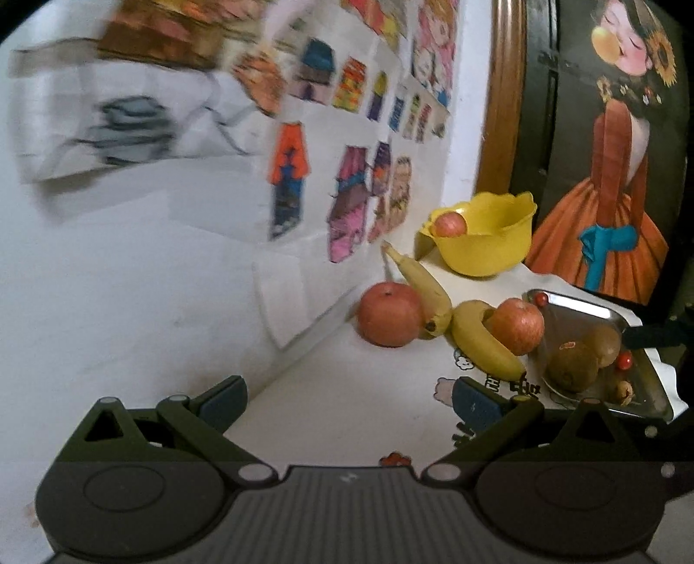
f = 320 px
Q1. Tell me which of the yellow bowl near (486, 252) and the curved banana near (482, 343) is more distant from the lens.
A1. The yellow bowl lies farther out.

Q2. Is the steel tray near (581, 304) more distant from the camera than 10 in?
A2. yep

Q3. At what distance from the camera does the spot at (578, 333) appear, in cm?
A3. About 39 cm from the camera.

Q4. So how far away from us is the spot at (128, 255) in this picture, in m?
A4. That's 0.12 m.

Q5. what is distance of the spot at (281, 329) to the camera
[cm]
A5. The spot at (281, 329) sits about 23 cm away.

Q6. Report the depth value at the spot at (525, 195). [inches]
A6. I'd estimate 20 in.

